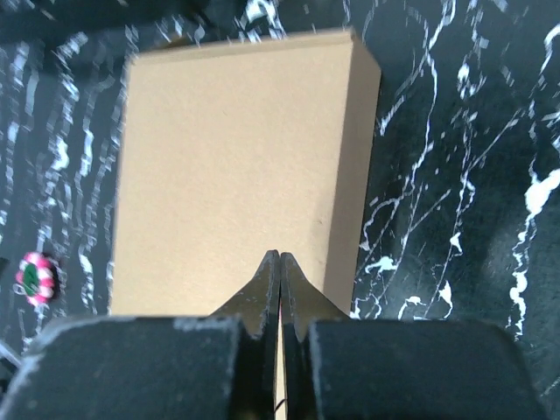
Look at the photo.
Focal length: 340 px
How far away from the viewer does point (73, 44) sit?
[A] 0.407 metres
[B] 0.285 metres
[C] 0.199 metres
[A]
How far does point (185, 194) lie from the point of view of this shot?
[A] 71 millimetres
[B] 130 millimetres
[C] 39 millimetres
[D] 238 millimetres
[D]
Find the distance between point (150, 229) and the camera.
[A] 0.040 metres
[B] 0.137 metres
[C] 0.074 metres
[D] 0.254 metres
[D]
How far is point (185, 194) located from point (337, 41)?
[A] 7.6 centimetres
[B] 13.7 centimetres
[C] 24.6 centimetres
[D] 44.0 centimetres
[B]
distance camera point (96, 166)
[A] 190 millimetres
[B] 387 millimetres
[B]
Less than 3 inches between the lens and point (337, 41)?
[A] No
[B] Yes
[A]
